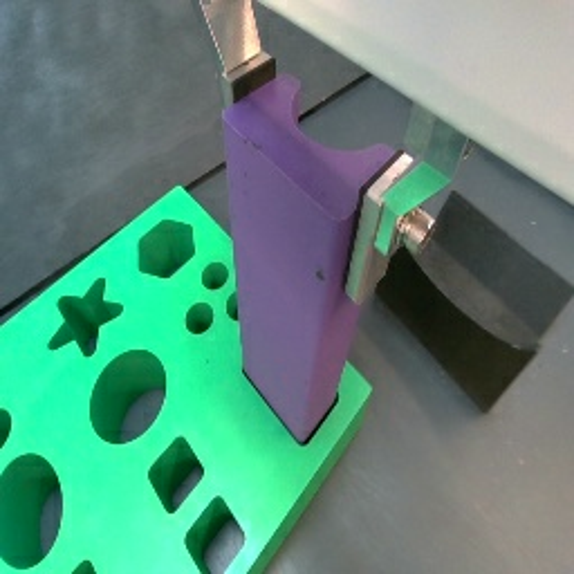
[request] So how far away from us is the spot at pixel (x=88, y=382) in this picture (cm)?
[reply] 24.1
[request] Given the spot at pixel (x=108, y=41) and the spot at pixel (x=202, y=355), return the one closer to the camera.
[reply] spot at pixel (x=202, y=355)
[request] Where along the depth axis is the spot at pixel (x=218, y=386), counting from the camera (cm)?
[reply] 23.6
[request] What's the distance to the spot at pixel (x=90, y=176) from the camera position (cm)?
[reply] 36.0
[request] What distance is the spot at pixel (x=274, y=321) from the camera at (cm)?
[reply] 16.8
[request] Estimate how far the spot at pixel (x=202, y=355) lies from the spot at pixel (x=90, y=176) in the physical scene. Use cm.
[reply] 21.8
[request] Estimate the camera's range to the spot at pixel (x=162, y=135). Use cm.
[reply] 38.8
